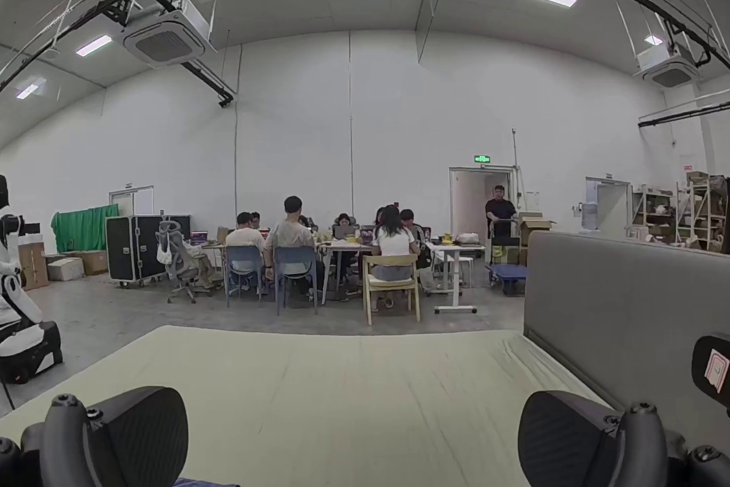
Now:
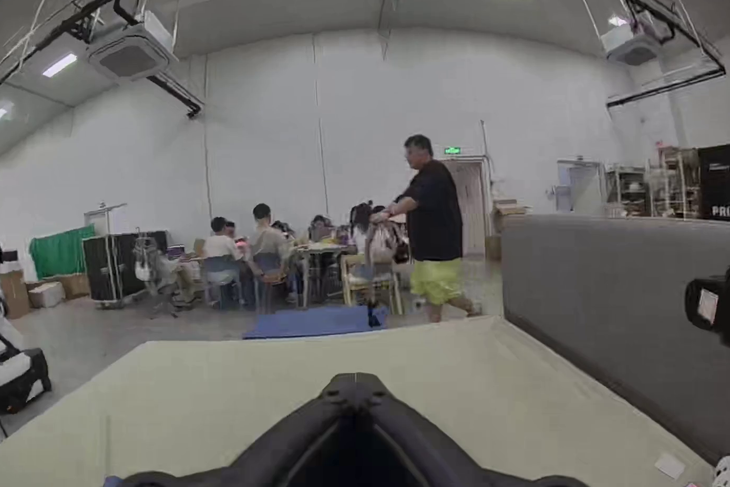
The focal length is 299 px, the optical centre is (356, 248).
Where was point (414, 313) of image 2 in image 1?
[433, 319]
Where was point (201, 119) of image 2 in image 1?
[233, 108]
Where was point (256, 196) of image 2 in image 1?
[286, 189]
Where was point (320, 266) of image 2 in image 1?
[341, 264]
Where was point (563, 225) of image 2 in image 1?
[591, 246]
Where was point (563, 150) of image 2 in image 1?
[592, 167]
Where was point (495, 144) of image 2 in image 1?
[525, 156]
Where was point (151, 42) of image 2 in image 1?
[188, 29]
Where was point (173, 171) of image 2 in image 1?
[201, 158]
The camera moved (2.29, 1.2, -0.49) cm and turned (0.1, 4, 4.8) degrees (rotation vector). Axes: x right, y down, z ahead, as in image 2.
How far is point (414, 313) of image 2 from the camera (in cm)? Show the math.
Same point in image 1: (433, 319)
Lens distortion: small
Without the rotation = (433, 319) rotated by (-0.1, -4, -4.8) degrees = (417, 313)
Parallax in x = 417 - 414 = 3 px, too small to triangulate
Depth by eye ~ 315.0 cm
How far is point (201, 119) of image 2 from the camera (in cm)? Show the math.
Same point in image 1: (233, 108)
Lens distortion: too large to triangulate
Depth by eye ~ 572.2 cm
